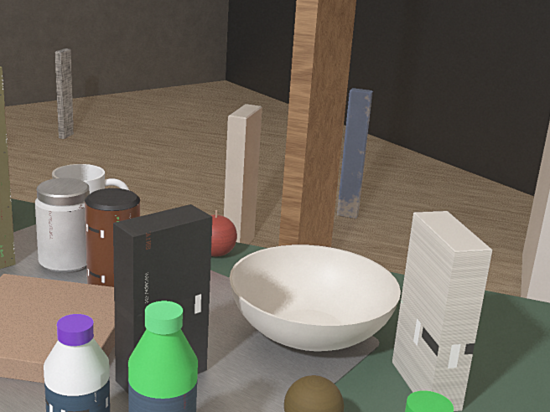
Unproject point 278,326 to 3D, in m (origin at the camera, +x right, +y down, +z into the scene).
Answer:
(0.004, 0.125, 0.814)

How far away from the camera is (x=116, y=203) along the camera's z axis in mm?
910

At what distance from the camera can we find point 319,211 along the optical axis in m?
2.436

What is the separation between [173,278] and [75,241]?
285mm

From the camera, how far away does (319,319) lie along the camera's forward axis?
0.928 m

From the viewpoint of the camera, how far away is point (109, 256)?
3.029 ft

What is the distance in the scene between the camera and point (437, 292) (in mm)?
753

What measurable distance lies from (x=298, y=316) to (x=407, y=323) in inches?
6.04

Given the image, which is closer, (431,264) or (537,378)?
(431,264)

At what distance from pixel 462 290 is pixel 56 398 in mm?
377

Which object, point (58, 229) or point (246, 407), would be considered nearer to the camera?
point (246, 407)

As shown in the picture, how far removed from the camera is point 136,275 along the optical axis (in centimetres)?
71.6

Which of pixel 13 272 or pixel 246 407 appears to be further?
pixel 13 272

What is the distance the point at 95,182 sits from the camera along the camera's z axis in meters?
1.093

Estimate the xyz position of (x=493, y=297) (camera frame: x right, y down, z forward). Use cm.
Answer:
(28.2, 11.9, 102.4)

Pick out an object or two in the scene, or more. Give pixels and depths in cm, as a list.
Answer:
- bottle (163, 366): 61.3 cm
- jar (61, 224): 96.9 cm
- box (23, 326): 83.0 cm

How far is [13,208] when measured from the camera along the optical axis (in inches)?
46.79

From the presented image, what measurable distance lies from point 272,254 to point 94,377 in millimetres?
363
